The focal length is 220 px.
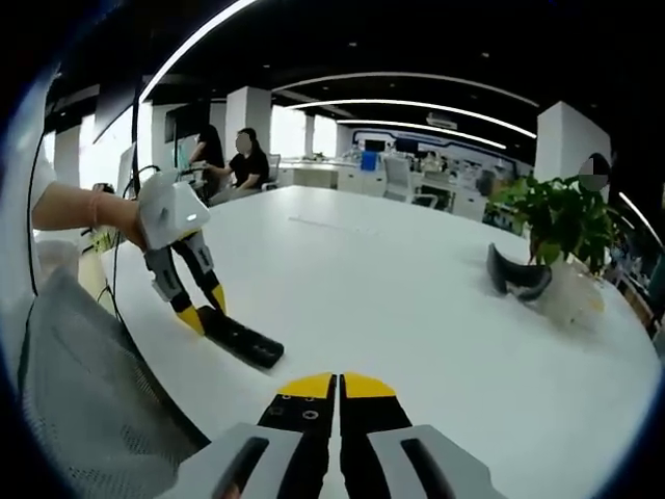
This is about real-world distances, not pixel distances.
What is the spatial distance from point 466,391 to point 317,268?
326mm

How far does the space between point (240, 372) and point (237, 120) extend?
4296 millimetres

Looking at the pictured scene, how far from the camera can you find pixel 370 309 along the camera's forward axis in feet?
1.062

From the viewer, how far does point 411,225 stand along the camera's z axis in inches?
28.41

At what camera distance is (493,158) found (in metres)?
4.383

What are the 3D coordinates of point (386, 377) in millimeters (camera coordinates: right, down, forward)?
(57, 122, 218)

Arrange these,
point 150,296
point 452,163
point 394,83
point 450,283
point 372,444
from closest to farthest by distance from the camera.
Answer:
point 372,444 < point 150,296 < point 450,283 < point 394,83 < point 452,163

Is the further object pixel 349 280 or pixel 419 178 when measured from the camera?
pixel 419 178

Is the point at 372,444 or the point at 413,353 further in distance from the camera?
the point at 413,353

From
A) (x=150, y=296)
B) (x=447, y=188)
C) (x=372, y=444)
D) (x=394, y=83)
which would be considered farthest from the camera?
(x=394, y=83)

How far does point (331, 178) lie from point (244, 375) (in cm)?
326.9

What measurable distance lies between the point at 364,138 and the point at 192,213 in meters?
6.343

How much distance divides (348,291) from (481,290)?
280 mm

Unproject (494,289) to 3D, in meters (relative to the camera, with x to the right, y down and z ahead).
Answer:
(0.344, 0.047, 0.381)

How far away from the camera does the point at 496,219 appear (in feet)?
8.622

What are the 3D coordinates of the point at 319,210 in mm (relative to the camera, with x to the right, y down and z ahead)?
(-55, -212, 797)

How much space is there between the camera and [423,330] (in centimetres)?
28.5

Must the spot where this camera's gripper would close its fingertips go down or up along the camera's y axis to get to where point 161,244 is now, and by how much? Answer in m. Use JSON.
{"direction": "up", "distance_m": 0.078}

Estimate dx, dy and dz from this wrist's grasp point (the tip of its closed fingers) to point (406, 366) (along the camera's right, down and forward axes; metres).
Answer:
(0.074, 0.061, 0.104)

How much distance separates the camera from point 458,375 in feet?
0.697

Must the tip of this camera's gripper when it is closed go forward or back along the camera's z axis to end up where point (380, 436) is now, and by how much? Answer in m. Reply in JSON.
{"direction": "back", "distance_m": 0.079}

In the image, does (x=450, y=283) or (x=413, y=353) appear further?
(x=450, y=283)

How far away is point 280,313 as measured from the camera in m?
0.305

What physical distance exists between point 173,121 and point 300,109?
447.6cm

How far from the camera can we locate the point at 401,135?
5.189 meters

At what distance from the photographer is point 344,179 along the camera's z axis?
2722 mm

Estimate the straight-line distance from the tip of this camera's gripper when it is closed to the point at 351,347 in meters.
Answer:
0.137
